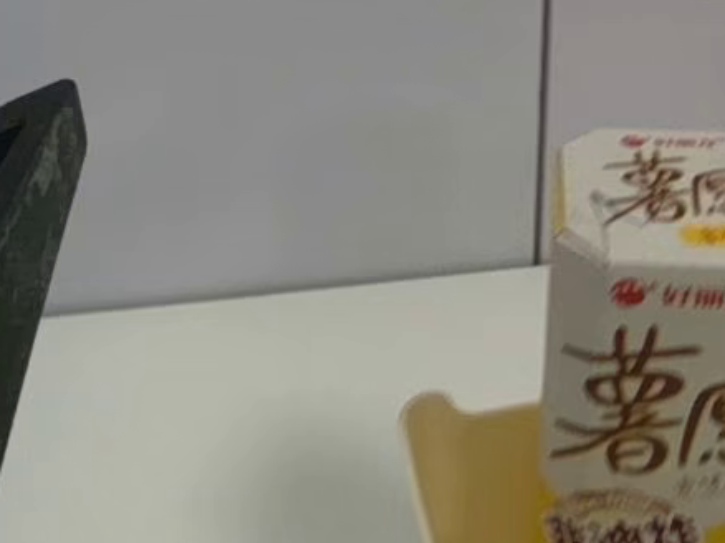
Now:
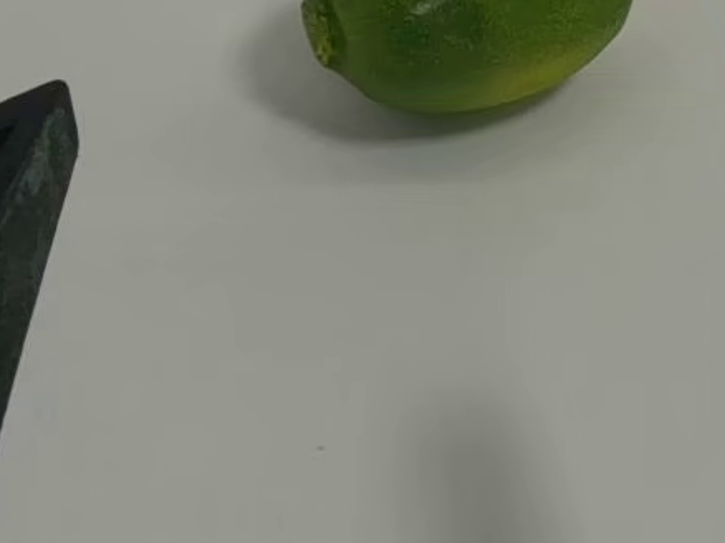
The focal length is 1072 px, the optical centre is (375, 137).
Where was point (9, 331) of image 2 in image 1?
on the gripper
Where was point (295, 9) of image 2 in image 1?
out of view
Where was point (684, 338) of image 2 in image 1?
out of view
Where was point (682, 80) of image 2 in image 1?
out of view
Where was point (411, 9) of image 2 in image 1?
out of view
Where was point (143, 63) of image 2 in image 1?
out of view
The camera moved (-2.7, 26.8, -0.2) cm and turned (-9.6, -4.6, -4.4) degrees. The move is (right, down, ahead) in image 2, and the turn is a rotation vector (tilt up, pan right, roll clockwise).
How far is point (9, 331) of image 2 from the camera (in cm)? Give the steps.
In image 1: it moves with the camera, so can't triangulate
Depth by eye ~ 10.0 cm
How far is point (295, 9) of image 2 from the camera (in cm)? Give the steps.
In image 1: out of view, so can't triangulate
Depth by eye ~ 32.2 cm
